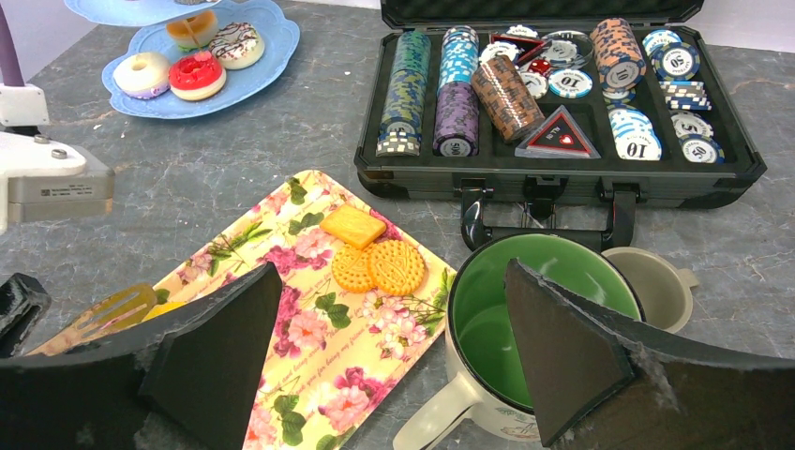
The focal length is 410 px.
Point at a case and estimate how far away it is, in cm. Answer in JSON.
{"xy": [611, 182], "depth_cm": 32.5}
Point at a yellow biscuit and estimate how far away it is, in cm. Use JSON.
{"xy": [349, 224], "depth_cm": 36.4}
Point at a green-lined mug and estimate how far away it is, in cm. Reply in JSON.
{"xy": [484, 396], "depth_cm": 20.3}
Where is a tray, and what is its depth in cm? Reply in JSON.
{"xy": [357, 352], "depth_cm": 31.5}
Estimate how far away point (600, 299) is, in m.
0.234
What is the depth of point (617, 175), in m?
0.324
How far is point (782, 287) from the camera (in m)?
0.315
